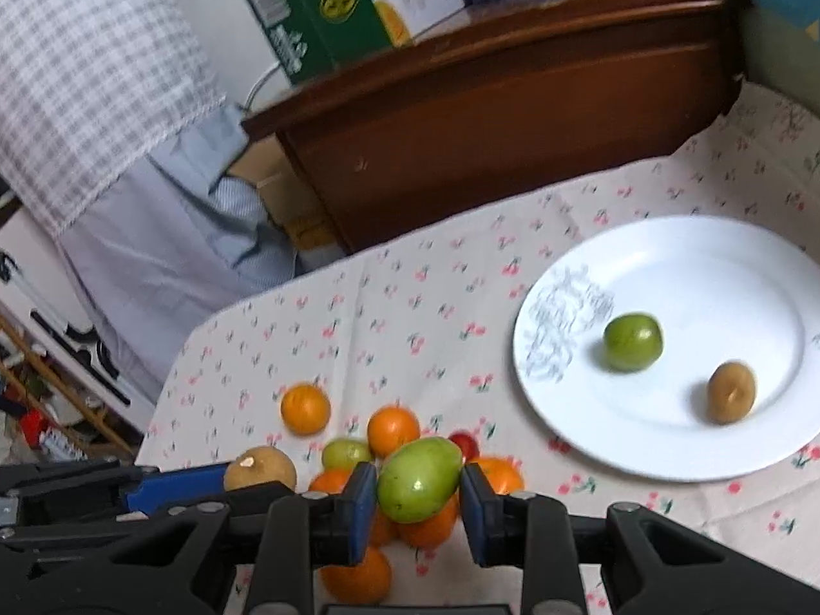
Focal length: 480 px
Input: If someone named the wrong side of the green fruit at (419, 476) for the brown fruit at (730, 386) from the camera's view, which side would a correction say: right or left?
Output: Right
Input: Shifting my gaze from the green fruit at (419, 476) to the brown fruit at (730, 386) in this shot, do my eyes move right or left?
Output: Right
